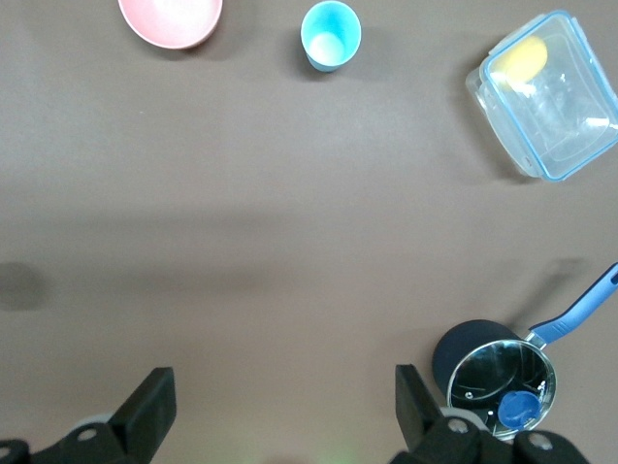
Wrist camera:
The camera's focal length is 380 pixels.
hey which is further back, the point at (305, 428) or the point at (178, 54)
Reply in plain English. The point at (305, 428) is farther.
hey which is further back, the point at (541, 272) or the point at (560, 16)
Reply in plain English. The point at (541, 272) is farther.
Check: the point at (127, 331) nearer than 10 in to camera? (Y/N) N
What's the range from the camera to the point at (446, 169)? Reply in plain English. I'd say 23.2 in.
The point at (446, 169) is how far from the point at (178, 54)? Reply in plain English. 17.4 in or so.
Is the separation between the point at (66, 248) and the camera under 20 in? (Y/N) N
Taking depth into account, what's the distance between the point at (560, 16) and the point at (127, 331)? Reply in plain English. Just about 31.1 in.
